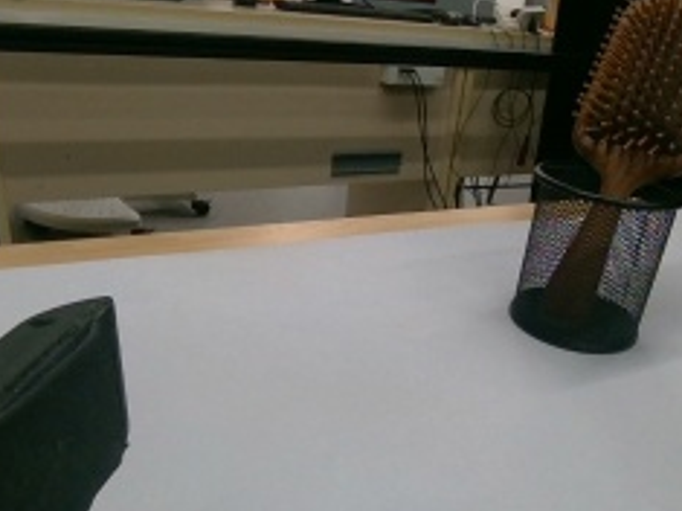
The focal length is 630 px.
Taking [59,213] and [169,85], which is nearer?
[169,85]

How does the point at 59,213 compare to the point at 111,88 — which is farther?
the point at 59,213

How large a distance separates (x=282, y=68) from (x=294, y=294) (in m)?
1.19

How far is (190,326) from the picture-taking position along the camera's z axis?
1.214 feet

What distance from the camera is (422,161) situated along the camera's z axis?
1787 mm

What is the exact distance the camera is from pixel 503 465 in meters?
0.28

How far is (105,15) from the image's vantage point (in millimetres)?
1275

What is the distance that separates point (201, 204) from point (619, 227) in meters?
2.05

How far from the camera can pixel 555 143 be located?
157.7cm

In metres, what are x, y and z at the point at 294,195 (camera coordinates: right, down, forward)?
(-0.170, -0.216, 2.329)

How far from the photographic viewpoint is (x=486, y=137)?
71.97 inches

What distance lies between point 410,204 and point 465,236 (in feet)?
4.39

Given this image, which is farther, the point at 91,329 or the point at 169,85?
the point at 169,85

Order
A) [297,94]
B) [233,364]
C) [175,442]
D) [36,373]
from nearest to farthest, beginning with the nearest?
[36,373] < [175,442] < [233,364] < [297,94]

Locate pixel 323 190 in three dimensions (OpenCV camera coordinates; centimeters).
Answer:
(-6.4, -23.8, 234.2)

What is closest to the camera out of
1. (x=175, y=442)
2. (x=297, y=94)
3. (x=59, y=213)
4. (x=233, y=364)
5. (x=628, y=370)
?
(x=175, y=442)

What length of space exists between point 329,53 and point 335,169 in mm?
504

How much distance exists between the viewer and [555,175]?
39.7 cm

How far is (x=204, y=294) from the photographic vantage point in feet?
1.35

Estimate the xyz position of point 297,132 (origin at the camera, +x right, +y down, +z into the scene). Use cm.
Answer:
(-10.9, -30.8, 159.8)

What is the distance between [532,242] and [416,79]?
1.34m

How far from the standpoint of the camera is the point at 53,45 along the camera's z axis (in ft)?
3.31
